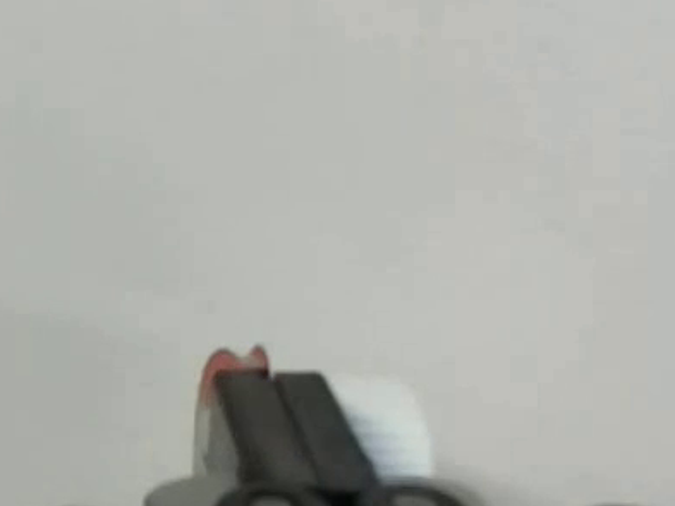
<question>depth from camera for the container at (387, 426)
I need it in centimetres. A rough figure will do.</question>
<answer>Depth: 25 centimetres.</answer>
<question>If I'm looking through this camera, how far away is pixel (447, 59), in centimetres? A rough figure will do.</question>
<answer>24 centimetres from the camera.</answer>
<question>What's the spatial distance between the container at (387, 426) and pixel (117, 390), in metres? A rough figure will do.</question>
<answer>About 0.06 metres, straight-line.</answer>
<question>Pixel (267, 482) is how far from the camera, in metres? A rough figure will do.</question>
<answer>0.13 metres or so.</answer>
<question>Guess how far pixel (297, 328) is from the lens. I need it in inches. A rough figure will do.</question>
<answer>Maybe 10 inches.</answer>
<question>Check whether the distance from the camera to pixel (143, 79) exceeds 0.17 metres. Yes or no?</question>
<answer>Yes</answer>
